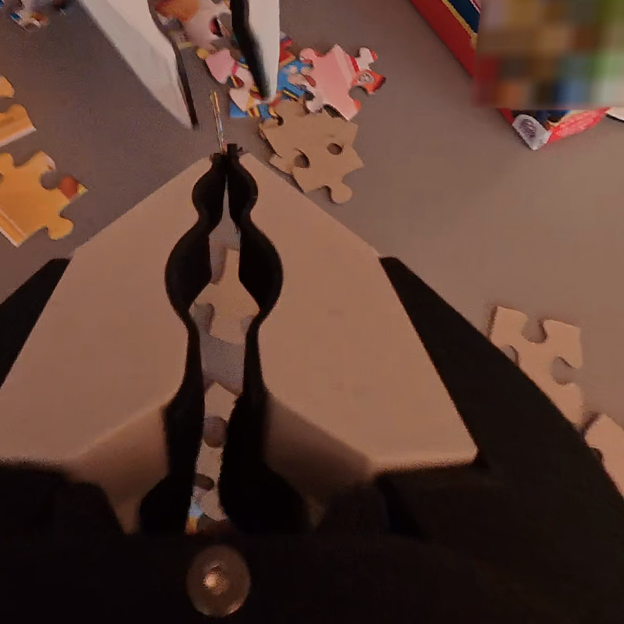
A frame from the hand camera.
The spot at pixel (x=345, y=167) to the spot at pixel (x=610, y=285), how far, in inches? Answer in JSON.

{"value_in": 4.9}

Who's farther from the camera here, the spot at pixel (x=367, y=430) or the spot at pixel (x=610, y=285)? Answer in JSON.

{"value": "spot at pixel (x=610, y=285)"}

What's the 3D distance the spot at pixel (x=118, y=162) to the spot at pixel (x=387, y=384), in inches? Answer in JSON.

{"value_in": 7.9}

Which one is closer to the lens, the spot at pixel (x=118, y=162) or the spot at pixel (x=607, y=213), in this image? Answer in JSON.

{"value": "spot at pixel (x=118, y=162)"}

